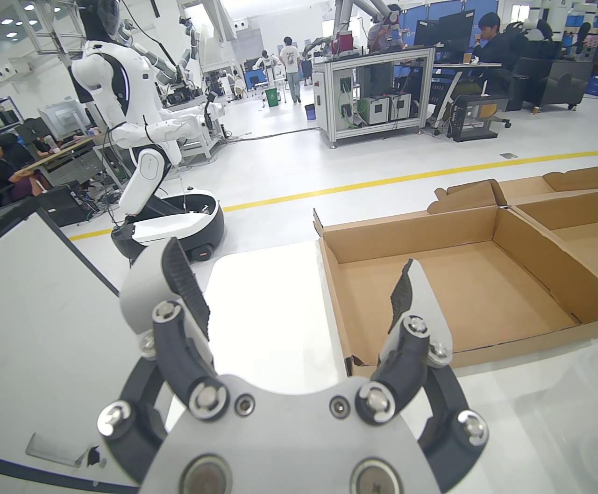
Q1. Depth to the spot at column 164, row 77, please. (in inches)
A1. Roughly 110.4 in

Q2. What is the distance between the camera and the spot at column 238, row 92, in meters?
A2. Roughly 6.536 m

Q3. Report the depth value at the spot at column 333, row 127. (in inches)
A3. Roughly 108.1 in

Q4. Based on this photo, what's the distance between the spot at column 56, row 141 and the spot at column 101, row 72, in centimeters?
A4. Roughly 308.7 cm

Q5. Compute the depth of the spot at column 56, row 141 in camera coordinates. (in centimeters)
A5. Roughly 273.8 cm

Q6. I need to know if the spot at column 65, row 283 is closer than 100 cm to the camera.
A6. Yep

